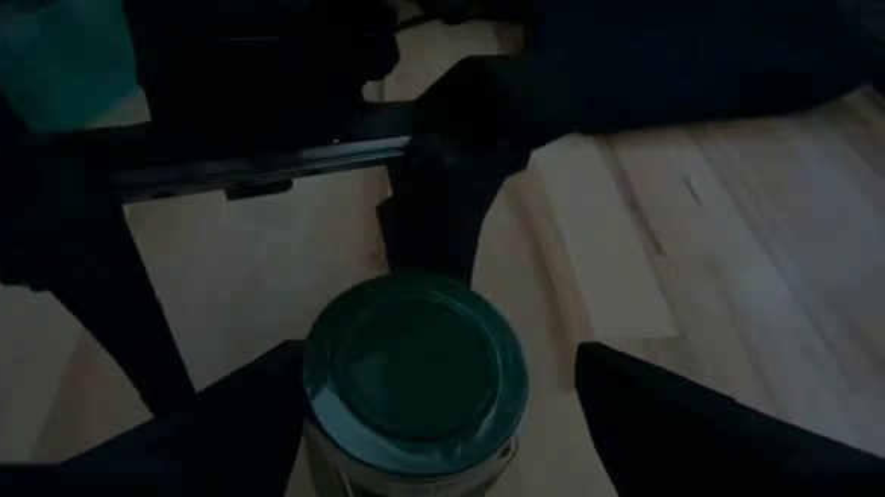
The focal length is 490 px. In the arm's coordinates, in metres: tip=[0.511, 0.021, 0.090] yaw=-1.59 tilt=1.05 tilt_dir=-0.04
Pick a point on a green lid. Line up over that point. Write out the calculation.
Green lid: at (415, 364)
Spot straight below the gripper: (452, 359)
Error right in the image ≈ -0.009 m
Error up in the image ≈ -0.006 m
Image right, in the arm's axes = (cos(yaw), sin(yaw)) = (cos(-1.59), sin(-1.59)) = (-0.019, -1.000)
Image up, in the arm's axes = (-sin(yaw), cos(yaw)) = (1.000, -0.019)
Move = error right × image right + error up × image up = -0.009 × (-0.019, -1.000) + (-0.006) × (1.000, -0.019) = (-0.006, 0.009) m
Goal = tip + move = (0.511, 0.021) + (-0.006, 0.009) = (0.505, 0.030) m
Distance to move = √((-0.006)² + 0.009²) = 0.011 m
Lined up to begin with (within 0.02 m)? 0.011 < 0.02, so yes
